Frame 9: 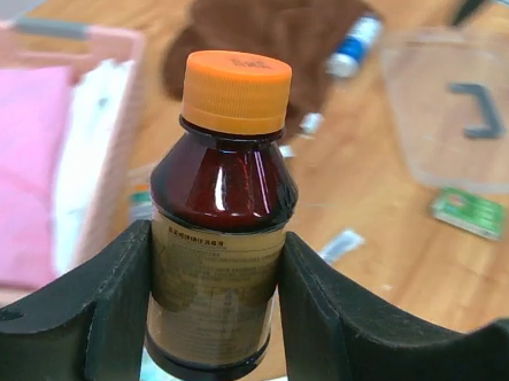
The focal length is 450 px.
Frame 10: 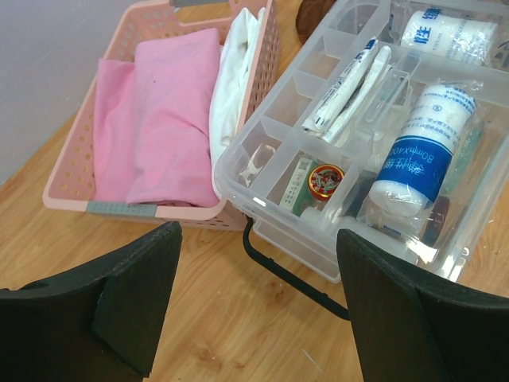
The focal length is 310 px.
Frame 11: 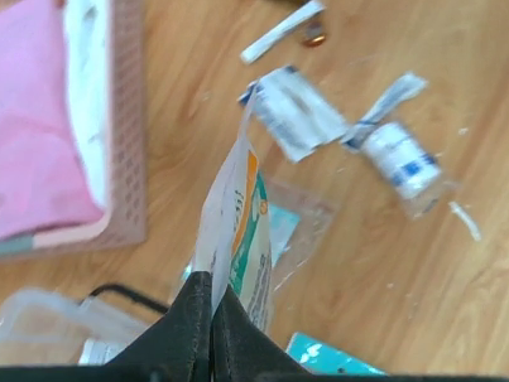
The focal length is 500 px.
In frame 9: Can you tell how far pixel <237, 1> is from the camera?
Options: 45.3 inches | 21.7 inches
21.7 inches
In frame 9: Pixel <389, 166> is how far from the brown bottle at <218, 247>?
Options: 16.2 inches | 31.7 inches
16.2 inches
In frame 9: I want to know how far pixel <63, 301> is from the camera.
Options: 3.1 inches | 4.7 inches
3.1 inches
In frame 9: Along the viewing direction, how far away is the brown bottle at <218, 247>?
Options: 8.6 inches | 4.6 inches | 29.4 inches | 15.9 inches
4.6 inches
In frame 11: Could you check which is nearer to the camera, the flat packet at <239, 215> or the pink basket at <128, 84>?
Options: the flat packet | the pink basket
the flat packet
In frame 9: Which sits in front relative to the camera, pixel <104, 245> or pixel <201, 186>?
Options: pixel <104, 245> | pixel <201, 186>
pixel <201, 186>
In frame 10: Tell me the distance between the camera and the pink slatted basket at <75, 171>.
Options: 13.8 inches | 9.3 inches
13.8 inches
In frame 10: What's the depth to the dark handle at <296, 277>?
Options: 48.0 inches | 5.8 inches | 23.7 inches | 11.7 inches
11.7 inches
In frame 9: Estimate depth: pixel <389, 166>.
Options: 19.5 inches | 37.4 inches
19.5 inches
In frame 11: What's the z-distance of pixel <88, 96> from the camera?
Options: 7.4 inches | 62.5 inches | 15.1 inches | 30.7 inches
15.1 inches
